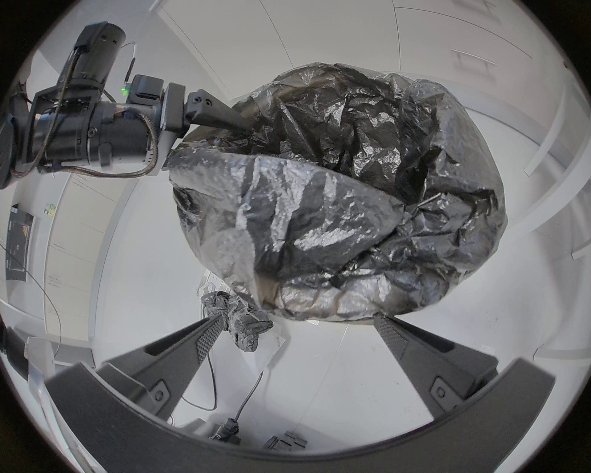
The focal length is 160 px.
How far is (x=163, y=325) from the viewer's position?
0.41 meters

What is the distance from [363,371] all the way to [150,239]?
99.7 cm

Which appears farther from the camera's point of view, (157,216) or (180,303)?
(157,216)

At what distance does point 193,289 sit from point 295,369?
35.3 cm

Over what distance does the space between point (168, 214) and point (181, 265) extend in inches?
13.41

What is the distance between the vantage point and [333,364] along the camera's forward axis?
0.753 ft

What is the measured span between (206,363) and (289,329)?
0.28 metres

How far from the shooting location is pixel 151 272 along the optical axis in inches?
21.34

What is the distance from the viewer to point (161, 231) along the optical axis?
609 millimetres

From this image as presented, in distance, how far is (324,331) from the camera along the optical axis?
256 millimetres

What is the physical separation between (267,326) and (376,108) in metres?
0.35

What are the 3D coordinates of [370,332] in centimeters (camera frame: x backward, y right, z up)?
(-23.0, 12.6, -16.0)

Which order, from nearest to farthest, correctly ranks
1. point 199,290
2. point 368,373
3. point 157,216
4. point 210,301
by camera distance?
1. point 368,373
2. point 210,301
3. point 199,290
4. point 157,216

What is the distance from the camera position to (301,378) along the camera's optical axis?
0.24 metres

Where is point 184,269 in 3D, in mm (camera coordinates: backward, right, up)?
(-449, -365, -106)

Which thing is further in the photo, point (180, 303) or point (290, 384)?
point (180, 303)

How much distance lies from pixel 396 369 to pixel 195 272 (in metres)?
0.54

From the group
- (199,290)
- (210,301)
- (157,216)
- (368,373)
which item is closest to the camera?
(368,373)

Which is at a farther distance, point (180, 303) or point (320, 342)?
point (180, 303)

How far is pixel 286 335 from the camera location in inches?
10.89

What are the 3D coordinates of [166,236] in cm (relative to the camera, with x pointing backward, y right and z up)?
(-57.5, -56.6, 0.6)

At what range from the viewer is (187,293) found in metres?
0.41

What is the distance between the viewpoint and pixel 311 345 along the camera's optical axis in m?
0.25
